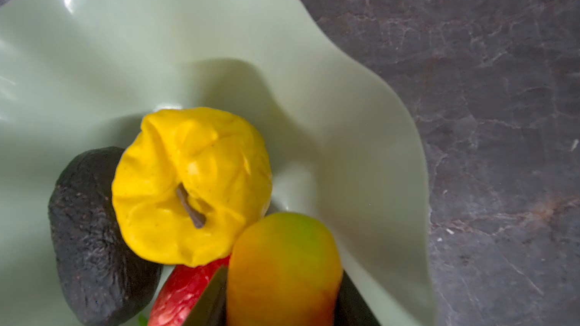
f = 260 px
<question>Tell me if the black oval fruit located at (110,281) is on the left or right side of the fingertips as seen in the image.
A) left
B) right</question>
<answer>A)</answer>
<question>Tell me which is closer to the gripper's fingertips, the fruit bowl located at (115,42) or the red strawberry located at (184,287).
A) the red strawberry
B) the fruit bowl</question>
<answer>A)</answer>
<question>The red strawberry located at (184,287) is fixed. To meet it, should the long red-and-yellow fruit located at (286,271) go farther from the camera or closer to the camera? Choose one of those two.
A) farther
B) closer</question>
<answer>A)</answer>
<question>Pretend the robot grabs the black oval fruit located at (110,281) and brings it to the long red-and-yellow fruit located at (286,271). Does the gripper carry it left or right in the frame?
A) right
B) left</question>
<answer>A)</answer>
